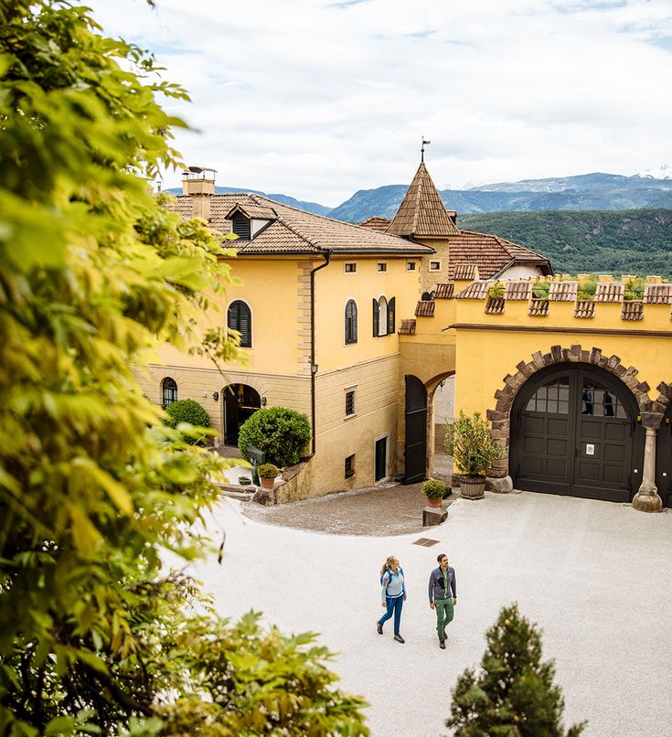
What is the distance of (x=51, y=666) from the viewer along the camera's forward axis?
5551 millimetres

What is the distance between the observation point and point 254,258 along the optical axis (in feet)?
71.4

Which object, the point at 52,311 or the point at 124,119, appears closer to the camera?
the point at 52,311

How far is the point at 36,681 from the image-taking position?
5676 millimetres

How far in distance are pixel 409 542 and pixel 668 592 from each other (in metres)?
4.86

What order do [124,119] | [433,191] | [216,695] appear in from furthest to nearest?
[433,191]
[216,695]
[124,119]

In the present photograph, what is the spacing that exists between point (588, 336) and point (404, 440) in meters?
9.98

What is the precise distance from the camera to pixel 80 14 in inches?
185

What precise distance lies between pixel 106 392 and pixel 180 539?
97 centimetres

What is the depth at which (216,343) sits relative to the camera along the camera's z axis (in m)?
5.95

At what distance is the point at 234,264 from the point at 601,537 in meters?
12.6

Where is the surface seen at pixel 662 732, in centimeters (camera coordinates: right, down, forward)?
(388, 433, 908)

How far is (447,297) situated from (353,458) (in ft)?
19.5

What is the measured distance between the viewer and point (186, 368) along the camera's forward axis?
2333 cm

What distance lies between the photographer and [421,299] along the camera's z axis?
2819 cm

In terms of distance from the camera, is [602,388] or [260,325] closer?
[602,388]

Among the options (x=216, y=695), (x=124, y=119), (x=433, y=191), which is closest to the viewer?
(x=124, y=119)

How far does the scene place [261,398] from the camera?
22.4m

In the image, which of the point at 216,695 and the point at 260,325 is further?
the point at 260,325

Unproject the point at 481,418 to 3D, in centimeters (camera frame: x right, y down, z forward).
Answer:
(361, 124, 1894)

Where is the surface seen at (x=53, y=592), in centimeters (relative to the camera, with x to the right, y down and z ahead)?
(-120, 95, 323)

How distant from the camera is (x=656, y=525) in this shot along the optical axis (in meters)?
16.3

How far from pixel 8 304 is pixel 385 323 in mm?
23257
